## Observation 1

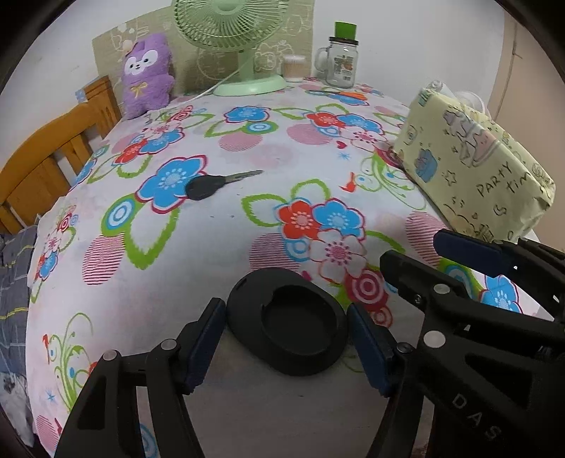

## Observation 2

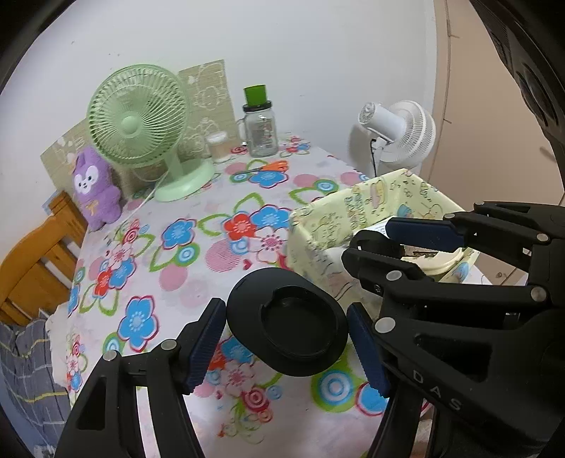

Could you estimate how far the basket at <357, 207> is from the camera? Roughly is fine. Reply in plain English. It's roughly 254 mm from the lens.
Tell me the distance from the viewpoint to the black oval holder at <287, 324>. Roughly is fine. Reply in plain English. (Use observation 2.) Somewhere near 107 mm.
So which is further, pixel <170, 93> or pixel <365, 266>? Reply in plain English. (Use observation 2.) Pixel <170, 93> is more distant.
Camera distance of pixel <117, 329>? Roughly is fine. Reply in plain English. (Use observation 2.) It's about 244 mm away.
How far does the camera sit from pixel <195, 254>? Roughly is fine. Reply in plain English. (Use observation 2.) I'd estimate 328 mm.
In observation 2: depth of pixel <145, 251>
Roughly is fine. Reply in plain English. Maybe 348 mm.
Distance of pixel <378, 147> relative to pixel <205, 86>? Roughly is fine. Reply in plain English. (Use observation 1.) Roughly 491 mm in a straight line.
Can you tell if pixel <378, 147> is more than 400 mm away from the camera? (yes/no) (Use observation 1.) no
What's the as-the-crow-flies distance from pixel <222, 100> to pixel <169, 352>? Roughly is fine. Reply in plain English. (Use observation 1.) About 435 mm apart.
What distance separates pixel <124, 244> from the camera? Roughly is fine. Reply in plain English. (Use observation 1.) Roughly 150 mm from the viewpoint.
